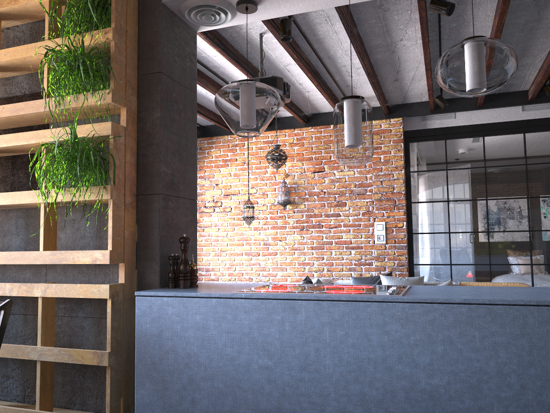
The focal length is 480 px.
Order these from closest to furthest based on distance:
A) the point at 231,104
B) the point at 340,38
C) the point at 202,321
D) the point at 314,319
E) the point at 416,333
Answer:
the point at 416,333 < the point at 314,319 < the point at 202,321 < the point at 231,104 < the point at 340,38

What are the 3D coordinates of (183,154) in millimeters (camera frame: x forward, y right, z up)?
(2801, -539, 326)

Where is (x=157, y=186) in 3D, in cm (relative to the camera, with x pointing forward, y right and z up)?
(257, -63, 13)

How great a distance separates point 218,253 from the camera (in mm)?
6398

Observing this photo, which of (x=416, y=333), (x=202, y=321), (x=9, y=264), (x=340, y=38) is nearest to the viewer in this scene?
(x=416, y=333)

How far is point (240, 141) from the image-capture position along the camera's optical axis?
21.0ft

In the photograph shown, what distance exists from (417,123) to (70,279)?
176 inches

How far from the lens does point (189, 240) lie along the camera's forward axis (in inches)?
98.0

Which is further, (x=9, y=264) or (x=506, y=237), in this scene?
(x=506, y=237)

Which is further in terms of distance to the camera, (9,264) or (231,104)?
(9,264)

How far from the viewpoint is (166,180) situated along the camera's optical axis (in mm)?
2622

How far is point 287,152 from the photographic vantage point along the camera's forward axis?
6.17 meters

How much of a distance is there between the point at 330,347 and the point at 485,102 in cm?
437

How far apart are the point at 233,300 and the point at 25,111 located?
5.28ft

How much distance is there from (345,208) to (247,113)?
3.54 metres

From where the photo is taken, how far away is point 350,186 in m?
5.86

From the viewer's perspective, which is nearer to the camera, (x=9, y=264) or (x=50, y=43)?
(x=50, y=43)

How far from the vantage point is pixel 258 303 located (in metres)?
2.11

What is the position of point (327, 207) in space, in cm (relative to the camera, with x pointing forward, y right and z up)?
(594, 65, 2)

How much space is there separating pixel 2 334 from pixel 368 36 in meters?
3.26

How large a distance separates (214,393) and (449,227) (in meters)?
4.23

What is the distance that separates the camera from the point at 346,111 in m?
2.34

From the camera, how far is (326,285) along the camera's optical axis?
2.48 metres
